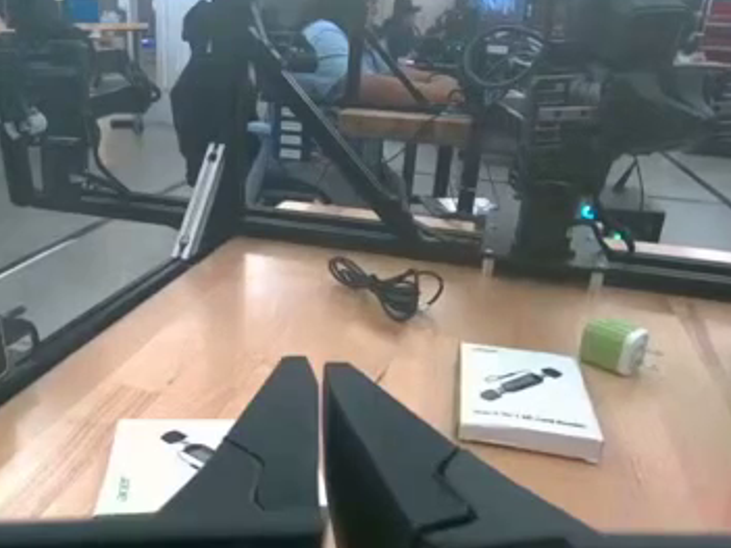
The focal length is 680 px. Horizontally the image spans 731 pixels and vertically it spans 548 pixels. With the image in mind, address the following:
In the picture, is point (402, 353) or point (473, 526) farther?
point (402, 353)

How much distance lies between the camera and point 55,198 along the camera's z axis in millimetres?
818

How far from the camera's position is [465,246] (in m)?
0.76

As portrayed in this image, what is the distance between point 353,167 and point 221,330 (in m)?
0.28

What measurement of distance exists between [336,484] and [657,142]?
525 millimetres

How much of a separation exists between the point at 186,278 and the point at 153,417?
0.26 m

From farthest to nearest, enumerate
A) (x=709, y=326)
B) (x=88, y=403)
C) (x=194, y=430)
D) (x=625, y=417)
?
(x=709, y=326)
(x=625, y=417)
(x=88, y=403)
(x=194, y=430)

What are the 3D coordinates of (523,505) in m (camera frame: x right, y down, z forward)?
(0.015, 0.022, 0.066)

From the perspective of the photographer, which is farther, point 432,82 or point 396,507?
point 432,82

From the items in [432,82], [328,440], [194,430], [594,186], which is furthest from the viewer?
[432,82]

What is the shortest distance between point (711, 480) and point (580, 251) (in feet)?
1.20

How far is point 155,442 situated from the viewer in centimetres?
36.9

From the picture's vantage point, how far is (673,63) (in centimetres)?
58.1

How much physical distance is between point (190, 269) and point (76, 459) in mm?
329

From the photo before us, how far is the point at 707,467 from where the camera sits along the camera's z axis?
44.1 cm

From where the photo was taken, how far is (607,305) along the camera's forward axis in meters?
0.69

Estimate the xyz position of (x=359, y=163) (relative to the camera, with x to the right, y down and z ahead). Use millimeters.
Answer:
(-10, -121, 756)

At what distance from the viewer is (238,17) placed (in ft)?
2.39

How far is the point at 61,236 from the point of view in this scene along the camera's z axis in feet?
9.73

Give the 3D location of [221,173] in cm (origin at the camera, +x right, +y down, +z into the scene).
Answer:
(-16.7, -11.5, 76.8)

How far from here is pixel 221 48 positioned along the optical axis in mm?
737

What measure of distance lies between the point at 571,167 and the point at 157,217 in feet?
1.56
